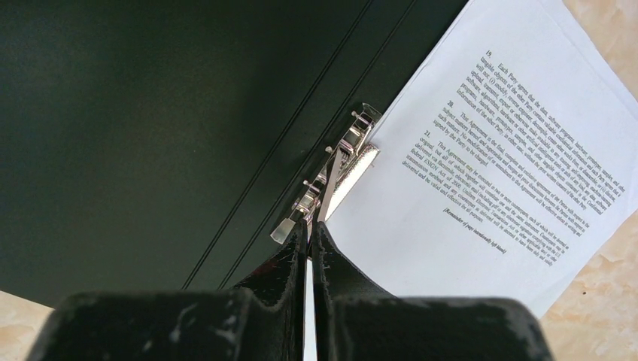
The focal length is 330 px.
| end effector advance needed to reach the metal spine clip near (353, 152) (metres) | 0.059 |
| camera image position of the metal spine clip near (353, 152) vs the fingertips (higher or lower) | higher |
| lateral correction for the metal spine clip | right |
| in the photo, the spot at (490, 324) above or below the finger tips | below |
